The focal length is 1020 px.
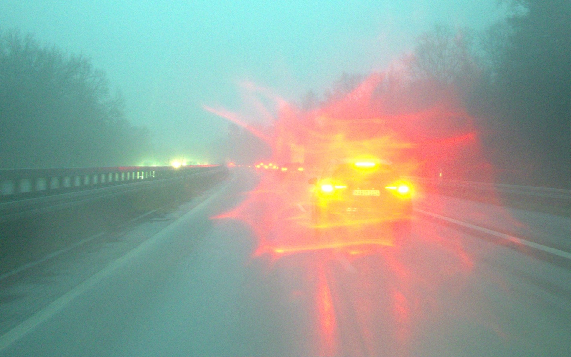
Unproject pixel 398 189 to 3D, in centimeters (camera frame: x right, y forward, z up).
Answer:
(203, 1801, -27)

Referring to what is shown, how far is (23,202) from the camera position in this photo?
59.7 feet

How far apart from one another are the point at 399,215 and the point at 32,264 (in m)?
6.84

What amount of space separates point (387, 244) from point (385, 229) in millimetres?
255

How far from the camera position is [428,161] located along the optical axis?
58.7 ft

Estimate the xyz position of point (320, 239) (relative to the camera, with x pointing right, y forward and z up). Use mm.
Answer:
(657, 18064, -1136)

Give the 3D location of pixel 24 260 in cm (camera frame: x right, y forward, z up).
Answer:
(-356, 1401, -116)

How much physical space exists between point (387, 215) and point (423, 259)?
38.8 inches

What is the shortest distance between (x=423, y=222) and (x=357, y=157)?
1.63m

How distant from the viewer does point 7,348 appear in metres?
8.51

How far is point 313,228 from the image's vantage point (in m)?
18.0

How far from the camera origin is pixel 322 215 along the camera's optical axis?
17.8 m

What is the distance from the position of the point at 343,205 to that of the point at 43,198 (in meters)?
5.84

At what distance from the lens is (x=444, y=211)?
17.9m

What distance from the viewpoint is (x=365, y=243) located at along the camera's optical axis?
1791 cm

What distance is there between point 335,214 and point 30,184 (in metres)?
5.53

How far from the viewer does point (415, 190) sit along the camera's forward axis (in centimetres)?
1797

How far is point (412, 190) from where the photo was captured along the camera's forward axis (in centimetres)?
1797
